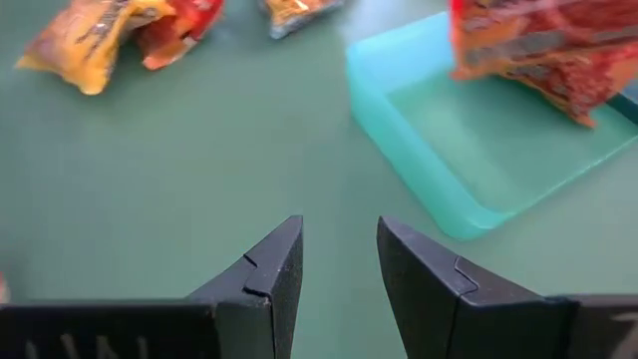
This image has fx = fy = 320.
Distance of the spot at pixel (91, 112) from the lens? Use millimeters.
318 millimeters
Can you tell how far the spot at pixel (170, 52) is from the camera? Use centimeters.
35.0 centimeters
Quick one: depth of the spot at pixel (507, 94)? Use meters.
0.337 meters
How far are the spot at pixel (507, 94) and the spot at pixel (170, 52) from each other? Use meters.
0.362 meters
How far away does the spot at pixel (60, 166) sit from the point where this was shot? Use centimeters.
28.5 centimeters
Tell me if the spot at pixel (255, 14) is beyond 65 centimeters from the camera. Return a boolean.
false
